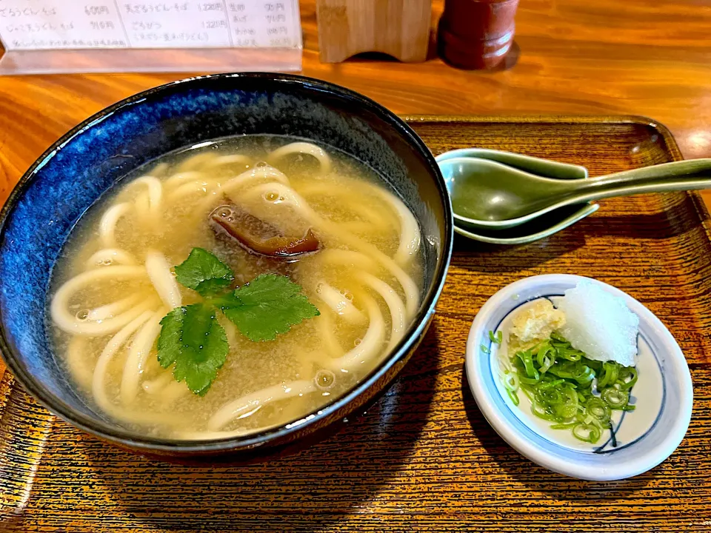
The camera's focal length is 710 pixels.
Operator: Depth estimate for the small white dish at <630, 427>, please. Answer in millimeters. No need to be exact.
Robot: 299 millimetres
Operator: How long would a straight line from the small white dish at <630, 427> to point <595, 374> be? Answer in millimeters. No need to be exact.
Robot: 27 millimetres
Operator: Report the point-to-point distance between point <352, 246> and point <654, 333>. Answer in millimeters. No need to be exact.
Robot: 140 millimetres
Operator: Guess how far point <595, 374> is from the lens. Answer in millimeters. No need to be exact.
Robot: 314 millimetres
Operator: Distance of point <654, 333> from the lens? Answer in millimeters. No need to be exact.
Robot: 315 millimetres
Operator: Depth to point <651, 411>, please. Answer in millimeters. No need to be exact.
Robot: 299 millimetres
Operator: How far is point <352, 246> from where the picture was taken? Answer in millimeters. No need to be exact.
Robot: 333 millimetres
